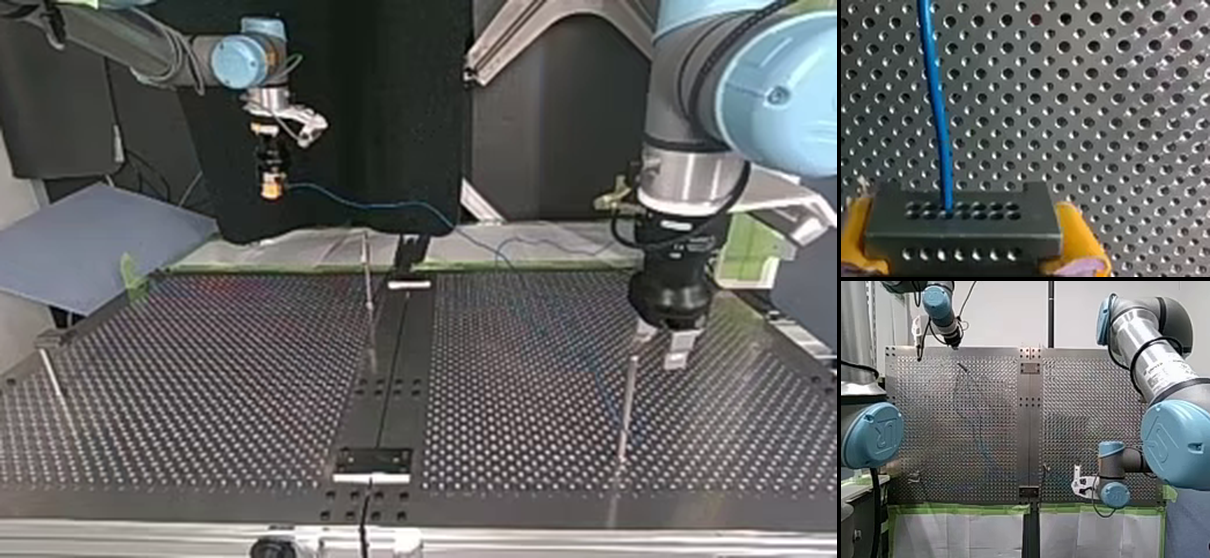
**Question:** Could you estimate how far the surface at (854, 110) is from the camera (m)?
**Answer:** 0.421

**Question:** Could you estimate how far the surface at (1124, 182) is from the camera (m)?
**Answer:** 0.448

**Question:** Could you estimate how far the surface at (1072, 6) is from the camera (m)?
**Answer:** 0.376

**Question:** Could you estimate how far the surface at (933, 170) is from the camera (m)?
**Answer:** 0.447

**Question:** Could you estimate how far the surface at (841, 160) is from the camera (m)?
**Answer:** 0.448

**Question:** Could you estimate how far the surface at (964, 108) is from the camera (m)?
**Answer:** 0.418

